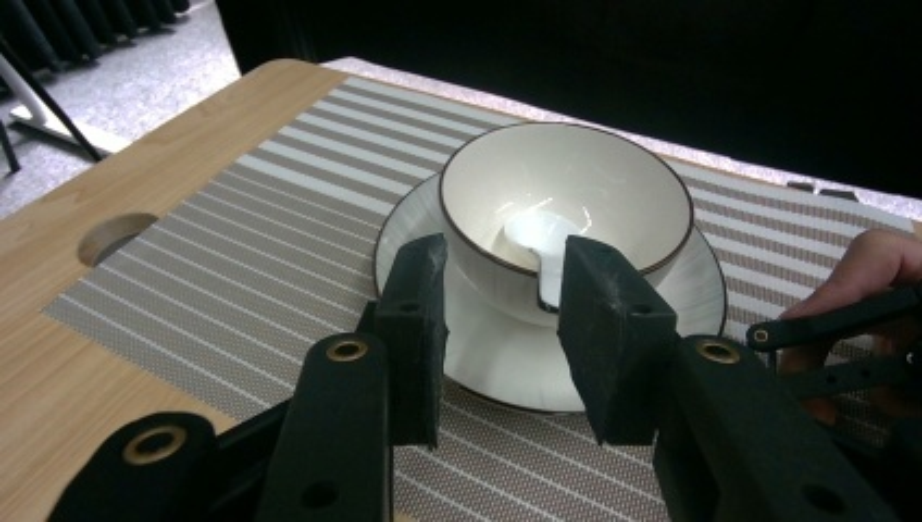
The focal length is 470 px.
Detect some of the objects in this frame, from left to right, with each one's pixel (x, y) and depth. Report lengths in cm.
striped woven placemat: [225, 299]; 26.5 cm
white saucer: [505, 359]; 23.2 cm
white spoon: [544, 233]; 24.6 cm
white bowl: [614, 190]; 24.9 cm

